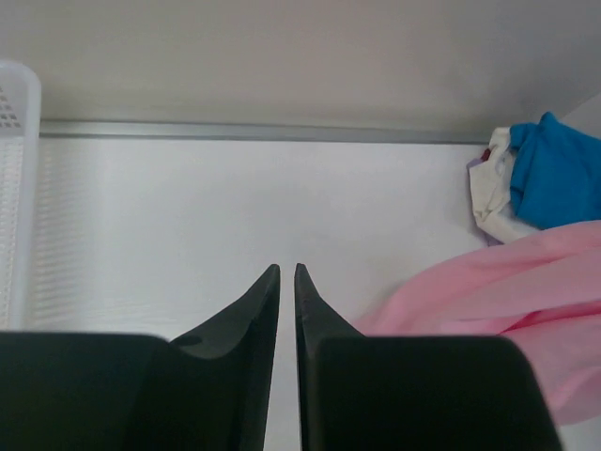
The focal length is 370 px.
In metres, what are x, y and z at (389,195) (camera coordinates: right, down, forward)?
(0.154, -0.057, 0.642)

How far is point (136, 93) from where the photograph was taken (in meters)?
0.516

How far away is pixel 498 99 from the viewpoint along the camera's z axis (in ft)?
2.211

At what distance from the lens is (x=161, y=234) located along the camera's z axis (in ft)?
1.673

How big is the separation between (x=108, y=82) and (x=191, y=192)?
179mm

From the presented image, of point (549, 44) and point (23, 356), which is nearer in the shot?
point (23, 356)

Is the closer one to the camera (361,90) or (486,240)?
(361,90)

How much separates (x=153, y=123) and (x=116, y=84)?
8.5cm

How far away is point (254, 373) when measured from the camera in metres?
0.070

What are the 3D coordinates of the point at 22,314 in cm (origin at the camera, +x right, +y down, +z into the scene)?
(-32.6, 10.0, 42.7)

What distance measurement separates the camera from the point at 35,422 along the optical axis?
3.0cm

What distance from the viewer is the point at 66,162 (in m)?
0.510

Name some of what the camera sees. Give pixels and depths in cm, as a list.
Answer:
- white t-shirt [488, 193]: 64.4 cm
- bright blue t-shirt [554, 163]: 60.2 cm

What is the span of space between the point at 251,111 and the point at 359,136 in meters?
0.204

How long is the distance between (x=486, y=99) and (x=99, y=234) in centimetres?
68.0

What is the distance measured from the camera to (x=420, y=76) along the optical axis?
0.578m

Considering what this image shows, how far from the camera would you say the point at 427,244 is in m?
0.627
